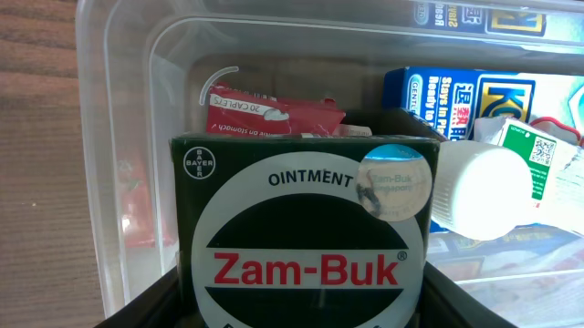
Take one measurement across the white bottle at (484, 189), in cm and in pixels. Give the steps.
True size ≈ 3.0 cm
Edge pixels: (477, 240), (491, 145)
Size in pixels = √((491 - 477)² + (240 - 145)²) = 96 px
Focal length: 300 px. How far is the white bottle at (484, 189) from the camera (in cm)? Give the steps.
Depth = focal length × true size / size in pixels = 300 × 3.0 / 96 = 9.4 cm
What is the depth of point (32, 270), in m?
0.18
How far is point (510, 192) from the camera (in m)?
0.09
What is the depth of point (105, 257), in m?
0.09
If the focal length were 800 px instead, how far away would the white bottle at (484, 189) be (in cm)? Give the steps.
Depth = focal length × true size / size in pixels = 800 × 3.0 / 96 = 25.0 cm
